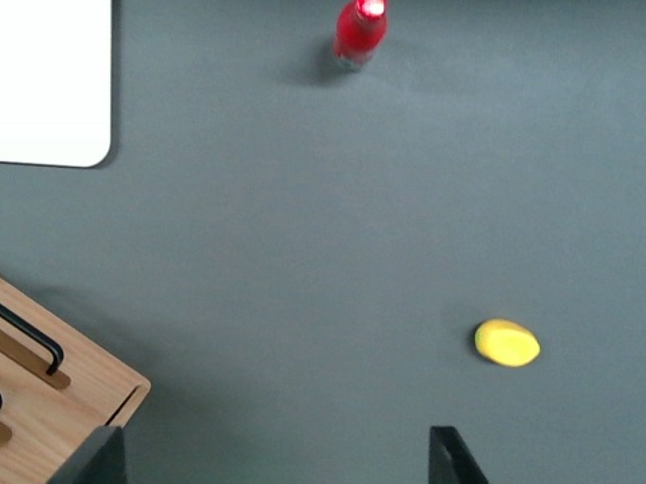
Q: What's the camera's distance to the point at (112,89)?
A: roughly 64.9 cm
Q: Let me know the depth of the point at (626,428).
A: roughly 74.6 cm
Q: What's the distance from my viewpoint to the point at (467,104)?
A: roughly 67.2 cm
